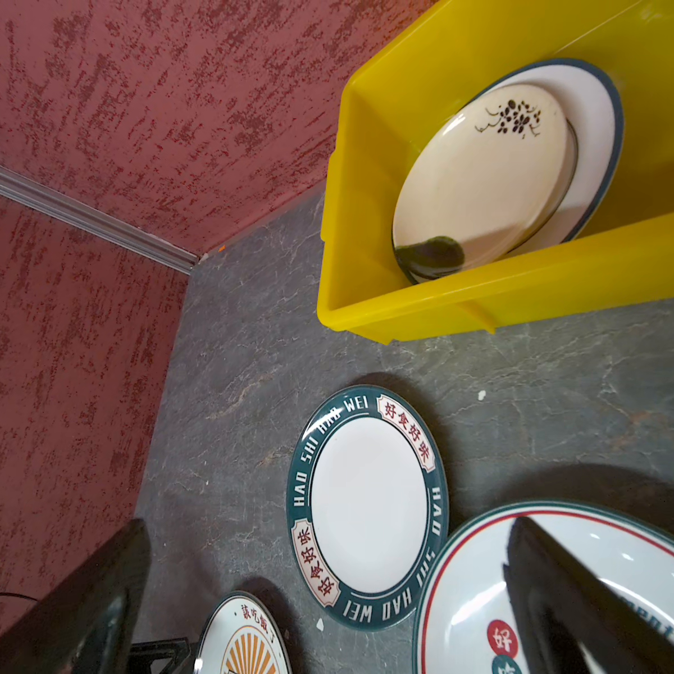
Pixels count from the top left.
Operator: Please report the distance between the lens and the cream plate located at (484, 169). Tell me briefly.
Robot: 31.7 centimetres from the camera.
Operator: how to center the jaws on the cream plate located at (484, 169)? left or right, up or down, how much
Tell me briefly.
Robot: 13.3 centimetres right and 5.9 centimetres up, roughly.
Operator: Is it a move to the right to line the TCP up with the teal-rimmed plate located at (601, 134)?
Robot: Yes
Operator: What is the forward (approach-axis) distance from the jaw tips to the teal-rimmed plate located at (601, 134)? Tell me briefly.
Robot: Around 20.0 centimetres forward.
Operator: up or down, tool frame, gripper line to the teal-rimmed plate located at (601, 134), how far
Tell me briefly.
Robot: Estimate: 8.5 centimetres up.
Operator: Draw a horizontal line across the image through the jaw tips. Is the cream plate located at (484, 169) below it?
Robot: No.
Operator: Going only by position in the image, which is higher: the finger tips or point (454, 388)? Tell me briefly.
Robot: In the image, point (454, 388) appears higher than the finger tips.
